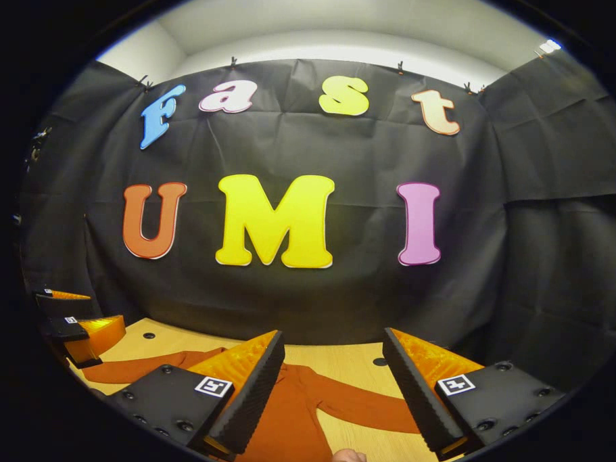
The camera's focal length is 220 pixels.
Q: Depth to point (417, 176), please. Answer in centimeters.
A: Estimated at 48.8 cm.
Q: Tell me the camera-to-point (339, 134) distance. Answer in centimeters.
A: I'd estimate 49.3 cm.
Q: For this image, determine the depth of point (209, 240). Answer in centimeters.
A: Somewhere near 49.7 cm.
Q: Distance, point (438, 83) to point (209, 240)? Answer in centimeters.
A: About 89.6 cm apart.
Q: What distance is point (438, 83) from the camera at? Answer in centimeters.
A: I'd estimate 46.7 cm.
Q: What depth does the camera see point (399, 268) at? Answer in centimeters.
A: About 49.7 cm from the camera.
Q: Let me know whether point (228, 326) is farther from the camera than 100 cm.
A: no
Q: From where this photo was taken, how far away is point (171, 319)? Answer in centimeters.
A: Approximately 49.0 cm.
